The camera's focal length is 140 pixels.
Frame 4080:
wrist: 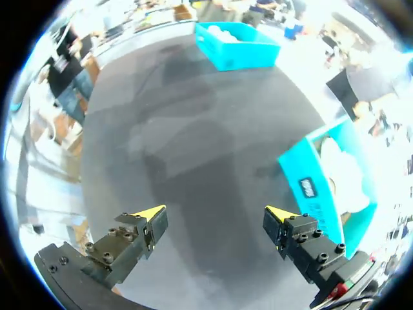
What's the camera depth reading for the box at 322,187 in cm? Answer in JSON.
{"answer_cm": 22}
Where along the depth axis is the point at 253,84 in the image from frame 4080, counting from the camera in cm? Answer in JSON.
{"answer_cm": 46}
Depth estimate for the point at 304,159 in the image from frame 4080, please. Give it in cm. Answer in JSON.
{"answer_cm": 25}
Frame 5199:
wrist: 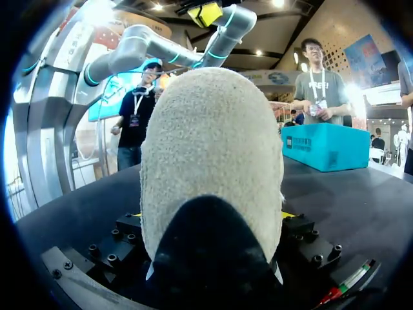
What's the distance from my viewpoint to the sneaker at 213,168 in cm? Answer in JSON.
{"answer_cm": 5}
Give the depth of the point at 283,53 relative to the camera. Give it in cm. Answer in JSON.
{"answer_cm": 435}
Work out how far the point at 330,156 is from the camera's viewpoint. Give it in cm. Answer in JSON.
{"answer_cm": 29}
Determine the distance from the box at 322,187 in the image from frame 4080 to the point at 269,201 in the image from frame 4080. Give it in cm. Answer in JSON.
{"answer_cm": 15}
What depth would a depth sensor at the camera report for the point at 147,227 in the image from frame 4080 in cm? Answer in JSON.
{"answer_cm": 7}
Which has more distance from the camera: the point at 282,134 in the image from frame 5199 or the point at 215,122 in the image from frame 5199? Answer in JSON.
{"answer": "point at 282,134 in the image from frame 5199"}
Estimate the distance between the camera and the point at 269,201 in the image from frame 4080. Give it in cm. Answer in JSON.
{"answer_cm": 32}
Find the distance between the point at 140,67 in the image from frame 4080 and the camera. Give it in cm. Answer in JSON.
{"answer_cm": 49}
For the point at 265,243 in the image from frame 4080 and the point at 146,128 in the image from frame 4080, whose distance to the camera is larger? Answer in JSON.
{"answer": "point at 146,128 in the image from frame 4080"}
